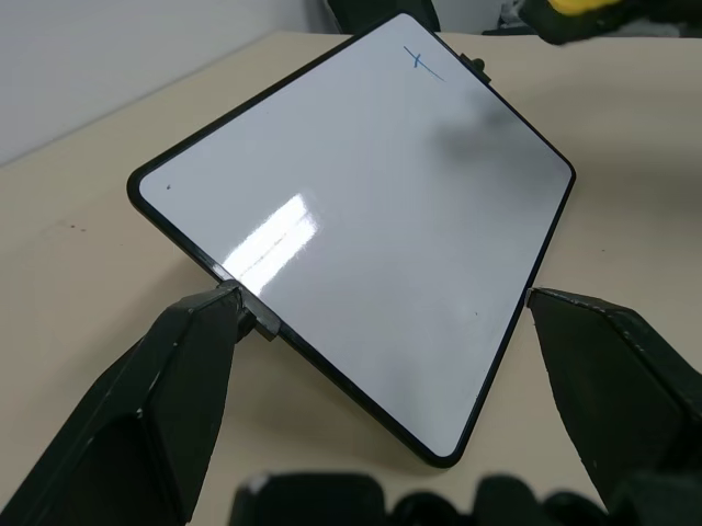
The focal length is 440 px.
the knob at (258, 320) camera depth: 0.188 m
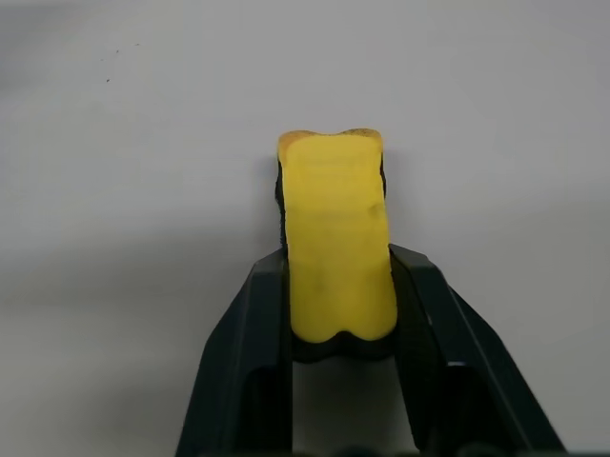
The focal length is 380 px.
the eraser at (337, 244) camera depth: 0.091 m
